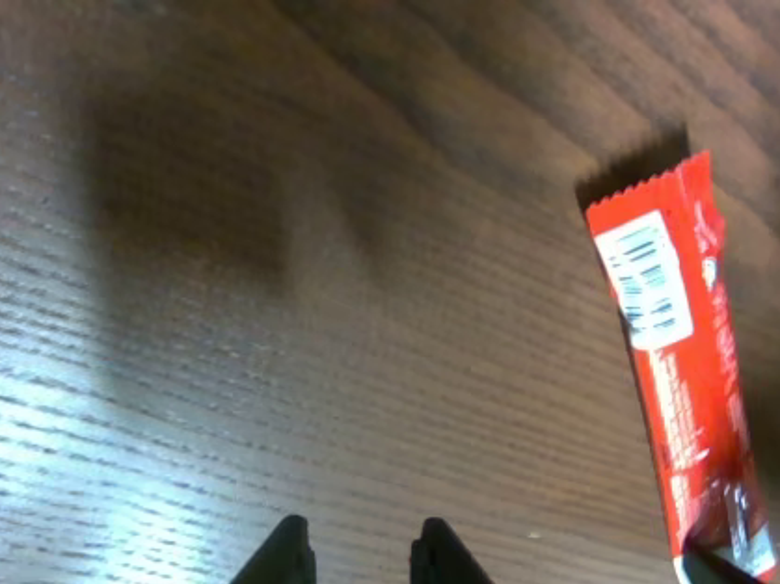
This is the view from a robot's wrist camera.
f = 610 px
In image terms, is the packet left of the end effector?
no
Am I, at my fingertips, closer than 0.15 metres to the barcode?
yes
Distance the end effector must still advance to draw level with the packet? No need to be exact. Use a full sentence.
Looking down the gripper's axis, the fingertips are behind the packet by 0.07 metres.
